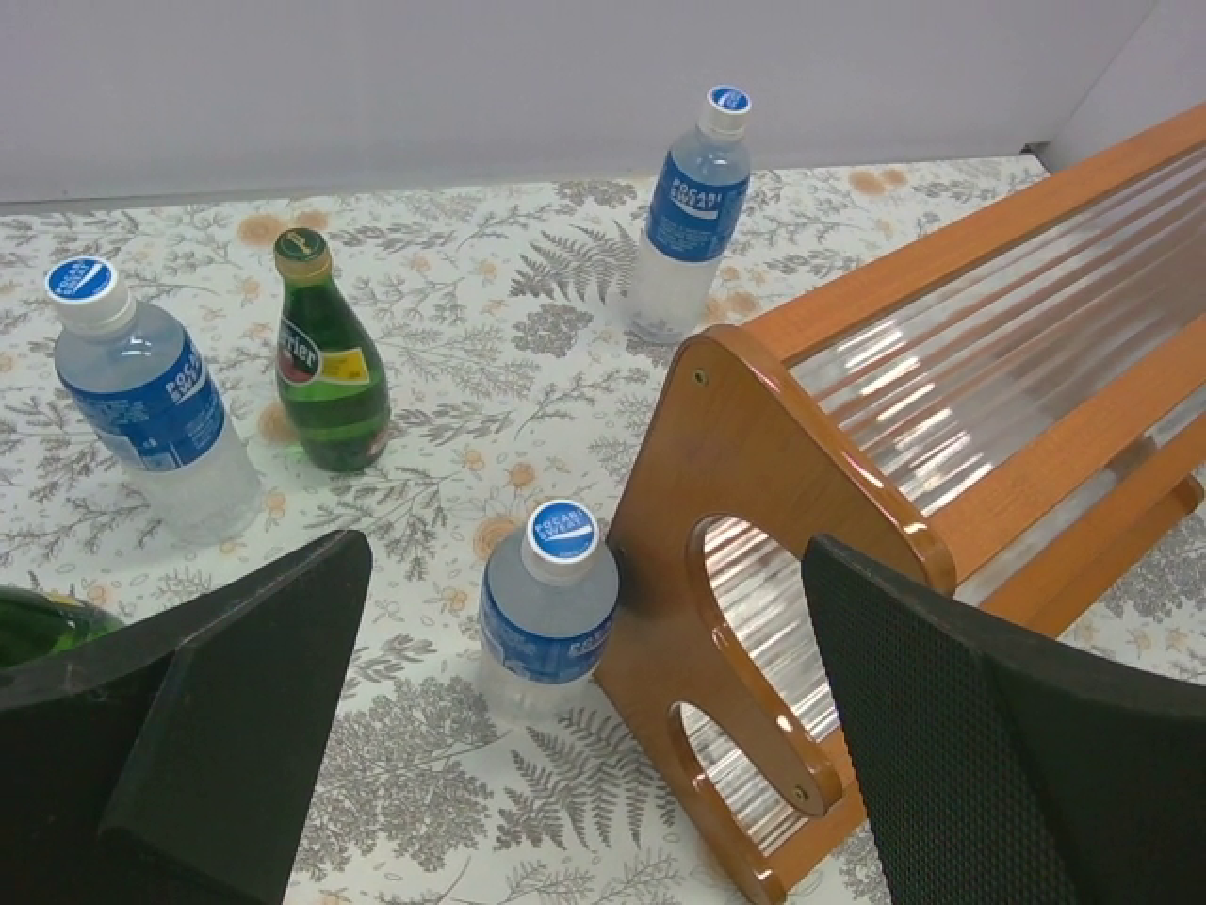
Across, is the green bottle seen at <332, 385> bigger than 9.8 centimetres? Answer: no
What depth does the camera see the blue label seen at <692, 215> at? A rough figure will do. Say it as you would aloud. Answer: fifty-one centimetres
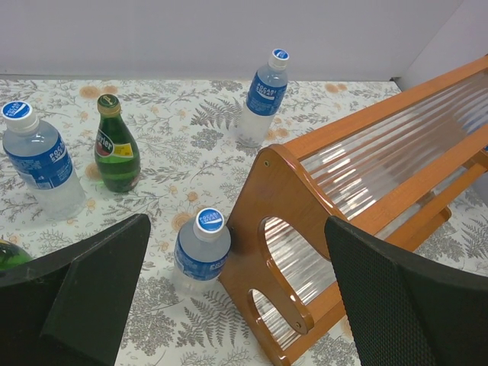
What depth does the camera see the green bottle seen at <117, 158> at? A rough figure will do. Say it as you would aloud. Answer: forty-four centimetres
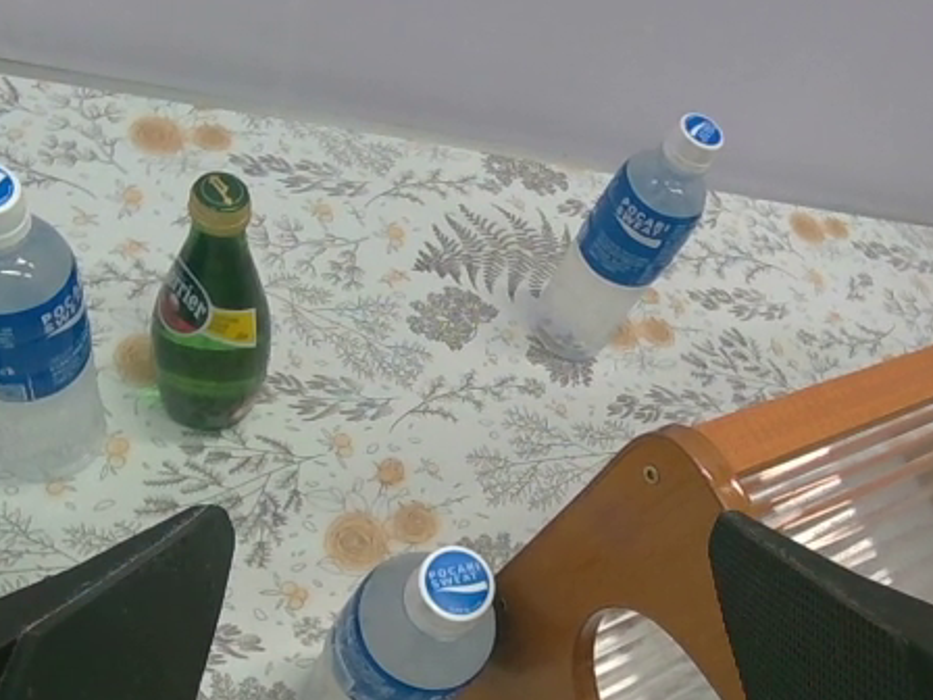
What depth does the camera see the green bottle seen at <209, 317> at? A rough figure will do. Say it as you would aloud. Answer: forty-two centimetres
